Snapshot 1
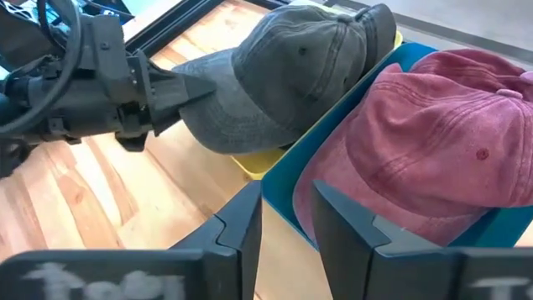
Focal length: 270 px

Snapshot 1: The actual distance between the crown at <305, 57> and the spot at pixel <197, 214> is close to 22.9 cm.
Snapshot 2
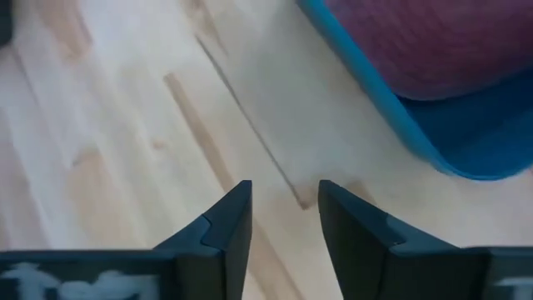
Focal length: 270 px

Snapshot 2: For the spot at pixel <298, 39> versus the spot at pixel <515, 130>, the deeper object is the spot at pixel <298, 39>.
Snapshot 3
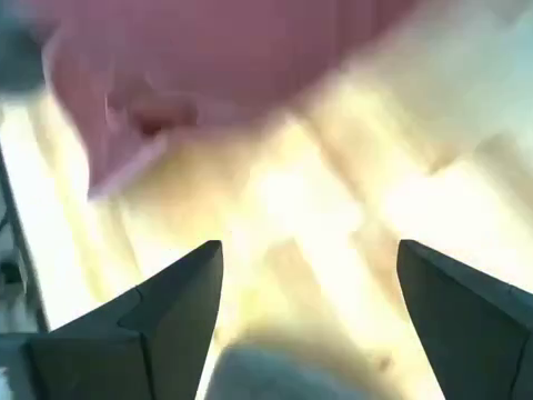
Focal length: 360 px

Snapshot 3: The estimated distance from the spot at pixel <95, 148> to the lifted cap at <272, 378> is 26.0 cm.
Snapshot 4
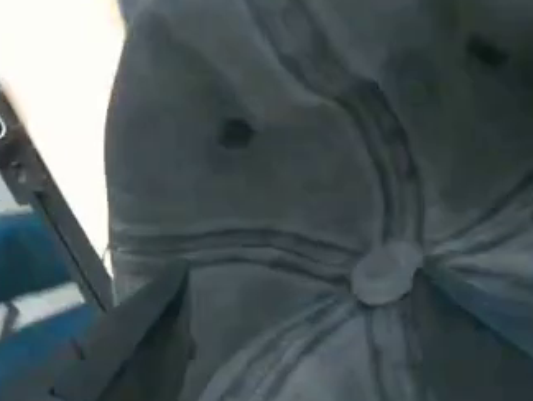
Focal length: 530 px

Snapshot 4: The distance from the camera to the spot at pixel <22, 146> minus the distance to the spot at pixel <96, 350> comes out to 16.6 cm.
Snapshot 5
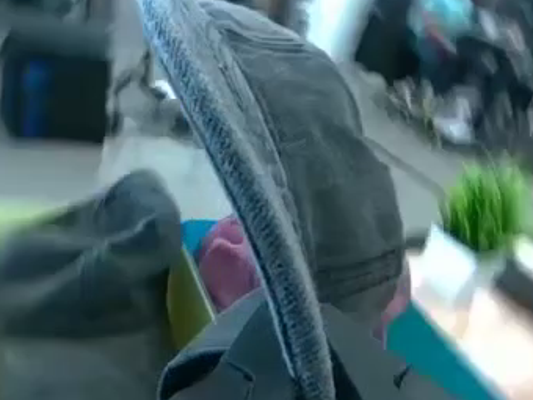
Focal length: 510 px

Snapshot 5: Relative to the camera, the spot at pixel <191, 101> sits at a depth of 7.5 cm.
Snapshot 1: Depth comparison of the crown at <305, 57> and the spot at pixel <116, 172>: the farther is the spot at pixel <116, 172>.
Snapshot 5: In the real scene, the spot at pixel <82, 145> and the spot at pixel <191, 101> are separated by 275.7 cm, point to point.
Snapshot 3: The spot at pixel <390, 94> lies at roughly 21.7 cm from the camera.
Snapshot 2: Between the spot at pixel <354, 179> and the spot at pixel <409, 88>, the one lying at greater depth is the spot at pixel <354, 179>.
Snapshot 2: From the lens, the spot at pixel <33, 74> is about 28.1 cm away.
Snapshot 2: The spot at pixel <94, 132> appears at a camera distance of 24.9 cm.
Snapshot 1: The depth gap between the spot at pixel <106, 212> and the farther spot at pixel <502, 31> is 99.6 cm.
